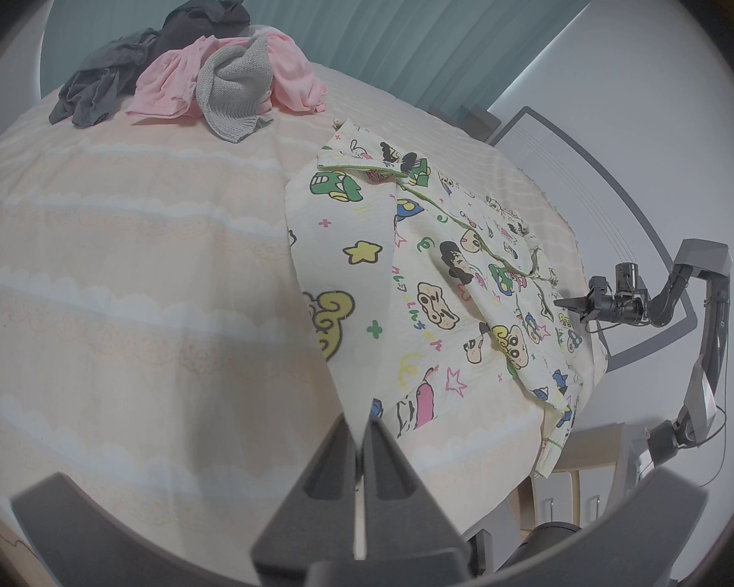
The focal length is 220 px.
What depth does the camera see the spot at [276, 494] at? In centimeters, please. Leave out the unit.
7
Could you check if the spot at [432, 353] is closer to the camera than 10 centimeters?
Nope.
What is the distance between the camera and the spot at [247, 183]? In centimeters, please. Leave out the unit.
16
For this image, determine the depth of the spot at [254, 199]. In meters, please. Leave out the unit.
0.15
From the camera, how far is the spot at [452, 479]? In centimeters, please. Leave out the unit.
12
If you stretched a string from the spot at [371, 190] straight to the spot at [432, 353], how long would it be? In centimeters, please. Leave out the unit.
14
